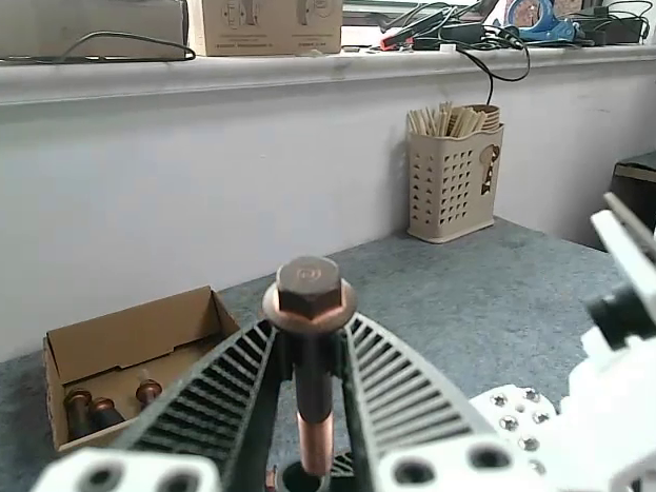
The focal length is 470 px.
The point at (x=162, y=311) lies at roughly 460 mm from the camera.
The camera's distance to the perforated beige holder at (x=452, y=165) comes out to 668 mm.
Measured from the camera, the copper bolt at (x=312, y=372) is 122 mm away.
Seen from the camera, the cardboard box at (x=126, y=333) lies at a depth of 445 mm.
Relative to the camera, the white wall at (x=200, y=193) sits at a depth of 534 mm.
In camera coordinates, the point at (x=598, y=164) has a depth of 1046 mm.
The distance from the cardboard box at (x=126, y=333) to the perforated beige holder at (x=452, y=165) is 468 mm.
